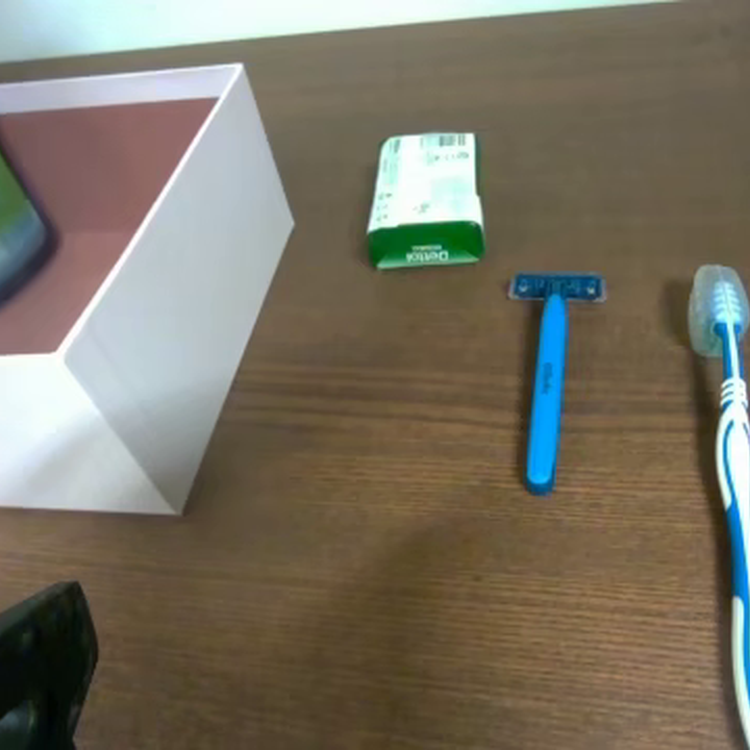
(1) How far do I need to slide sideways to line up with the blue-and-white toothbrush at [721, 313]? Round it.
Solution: right: 12 cm
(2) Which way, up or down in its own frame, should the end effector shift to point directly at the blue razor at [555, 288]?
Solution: down
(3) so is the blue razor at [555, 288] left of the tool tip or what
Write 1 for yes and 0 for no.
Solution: 0
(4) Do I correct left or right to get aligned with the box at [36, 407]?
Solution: left
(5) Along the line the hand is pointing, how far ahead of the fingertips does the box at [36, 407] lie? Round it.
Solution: 12 cm
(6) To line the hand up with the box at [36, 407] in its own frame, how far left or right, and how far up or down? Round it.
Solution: left: 12 cm, down: 3 cm
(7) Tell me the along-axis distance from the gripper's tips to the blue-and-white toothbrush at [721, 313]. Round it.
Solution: 18 cm
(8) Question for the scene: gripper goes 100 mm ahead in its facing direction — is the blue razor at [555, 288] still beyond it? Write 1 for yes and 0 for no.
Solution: 1
